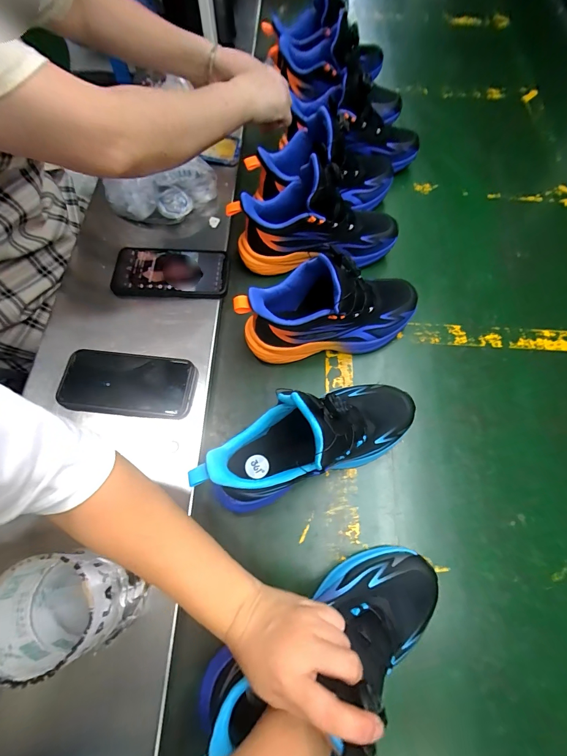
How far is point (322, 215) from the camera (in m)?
0.46
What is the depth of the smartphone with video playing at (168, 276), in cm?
50.2
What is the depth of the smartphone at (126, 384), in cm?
44.0
